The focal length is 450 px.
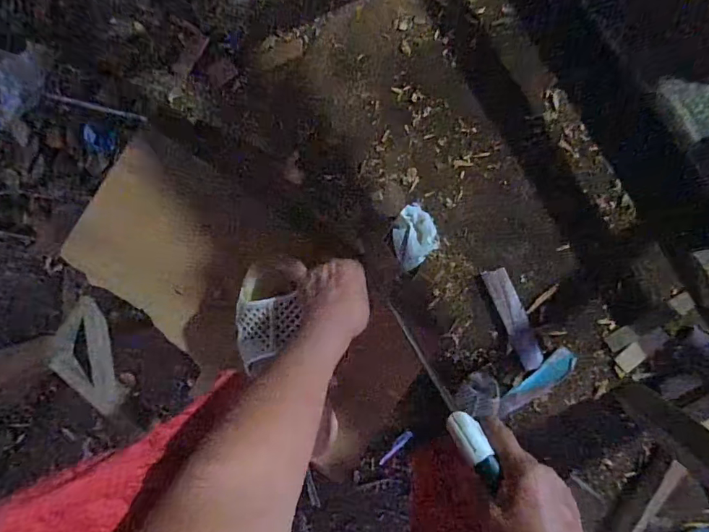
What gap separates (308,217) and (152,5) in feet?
2.26

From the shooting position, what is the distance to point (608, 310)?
3.040ft

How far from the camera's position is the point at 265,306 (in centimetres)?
52.1

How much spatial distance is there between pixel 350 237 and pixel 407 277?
0.529 feet

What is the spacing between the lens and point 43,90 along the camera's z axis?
3.981 feet

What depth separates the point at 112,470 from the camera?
27.8cm

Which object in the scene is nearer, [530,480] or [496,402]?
[530,480]

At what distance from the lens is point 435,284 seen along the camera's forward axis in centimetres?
99.8

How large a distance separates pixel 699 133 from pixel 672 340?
2.509 ft

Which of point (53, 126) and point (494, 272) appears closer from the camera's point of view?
point (494, 272)

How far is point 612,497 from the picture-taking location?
95.2cm

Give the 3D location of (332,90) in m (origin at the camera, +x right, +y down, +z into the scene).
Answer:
(-0.048, -0.403, 1.037)

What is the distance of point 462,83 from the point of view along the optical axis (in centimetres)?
97.1

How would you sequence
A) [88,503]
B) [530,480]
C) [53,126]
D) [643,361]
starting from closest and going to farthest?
[88,503] < [530,480] < [643,361] < [53,126]

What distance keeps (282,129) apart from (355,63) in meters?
0.22

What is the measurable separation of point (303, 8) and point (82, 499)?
1.09 m

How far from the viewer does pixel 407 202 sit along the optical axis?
1.00m

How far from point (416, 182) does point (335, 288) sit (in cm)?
58.9

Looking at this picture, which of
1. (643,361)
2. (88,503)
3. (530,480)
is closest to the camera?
(88,503)

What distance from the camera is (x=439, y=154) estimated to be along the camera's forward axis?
3.237ft

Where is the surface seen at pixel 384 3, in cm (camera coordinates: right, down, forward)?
(6.8, -58.2, 99.2)

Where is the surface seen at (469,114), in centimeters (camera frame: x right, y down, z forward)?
(25.6, -33.5, 97.1)

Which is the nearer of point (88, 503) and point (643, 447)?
point (88, 503)
